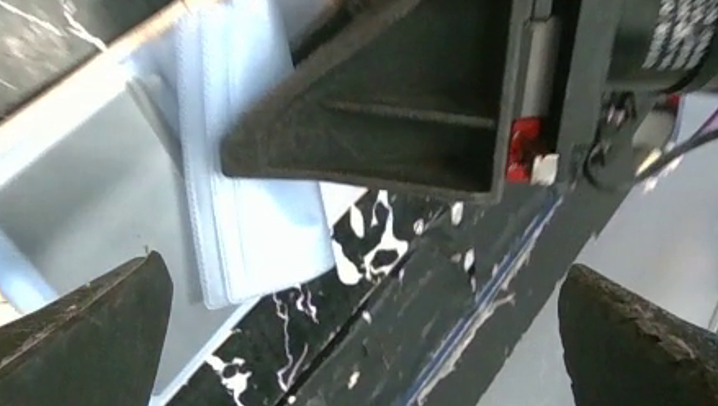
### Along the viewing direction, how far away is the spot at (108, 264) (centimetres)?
21 cm.

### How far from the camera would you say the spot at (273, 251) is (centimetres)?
23 cm.

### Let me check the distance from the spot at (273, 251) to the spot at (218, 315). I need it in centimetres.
3 cm.

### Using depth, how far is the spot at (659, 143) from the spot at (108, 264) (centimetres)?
43 cm.

